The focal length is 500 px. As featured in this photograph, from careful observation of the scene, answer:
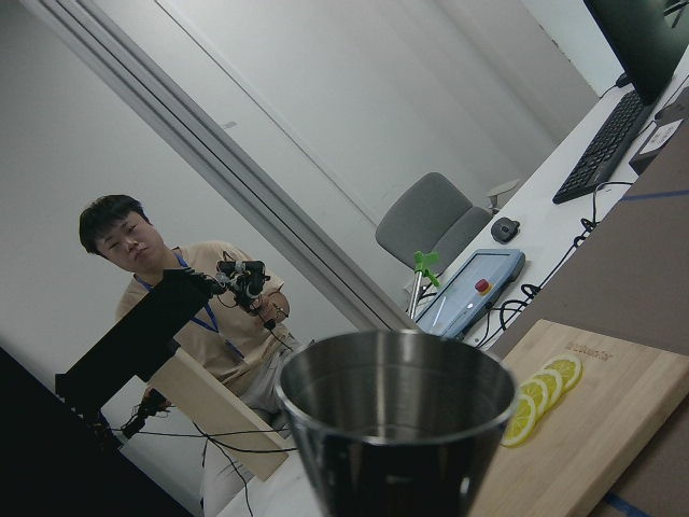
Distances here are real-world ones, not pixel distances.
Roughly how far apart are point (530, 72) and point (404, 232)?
1.031m

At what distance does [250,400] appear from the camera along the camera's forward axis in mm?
1682

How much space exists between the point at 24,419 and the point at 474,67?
2689 mm

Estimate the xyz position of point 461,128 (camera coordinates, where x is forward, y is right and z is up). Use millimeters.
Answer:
(2797, 649, 740)

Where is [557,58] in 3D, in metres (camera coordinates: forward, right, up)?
(2.220, 0.941, 0.900)

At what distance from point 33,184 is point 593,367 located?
8.276 ft

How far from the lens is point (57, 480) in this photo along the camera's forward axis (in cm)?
223.2

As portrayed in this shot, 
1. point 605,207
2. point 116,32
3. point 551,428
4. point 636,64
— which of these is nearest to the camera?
point 551,428

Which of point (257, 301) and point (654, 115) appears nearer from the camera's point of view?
point (654, 115)

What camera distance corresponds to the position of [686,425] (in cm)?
41.2

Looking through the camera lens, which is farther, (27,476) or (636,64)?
(27,476)

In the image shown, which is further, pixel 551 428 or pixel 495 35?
pixel 495 35

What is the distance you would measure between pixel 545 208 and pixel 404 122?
161.4 cm

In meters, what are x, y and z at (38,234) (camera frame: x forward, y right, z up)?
(2.322, -1.427, 0.125)

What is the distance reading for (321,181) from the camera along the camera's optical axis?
262.9cm

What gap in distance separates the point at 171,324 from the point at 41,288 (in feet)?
4.860

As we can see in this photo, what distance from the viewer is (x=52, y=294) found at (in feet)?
7.652

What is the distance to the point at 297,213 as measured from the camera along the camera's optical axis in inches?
25.52

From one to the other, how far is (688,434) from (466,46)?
8.019ft

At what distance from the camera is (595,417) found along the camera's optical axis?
469 mm

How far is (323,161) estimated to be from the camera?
262.6 centimetres

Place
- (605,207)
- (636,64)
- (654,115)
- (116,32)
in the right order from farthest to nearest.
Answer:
1. (654,115)
2. (605,207)
3. (636,64)
4. (116,32)

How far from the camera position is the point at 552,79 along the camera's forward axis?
2.314m
